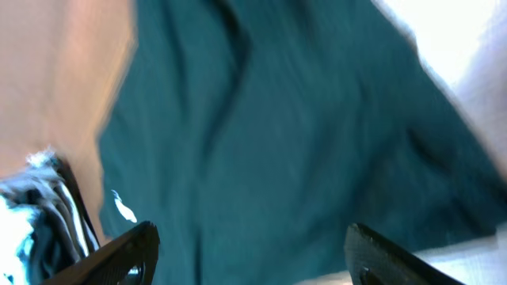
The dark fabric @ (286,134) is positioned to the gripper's right.
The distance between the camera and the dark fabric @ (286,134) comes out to 7 inches.
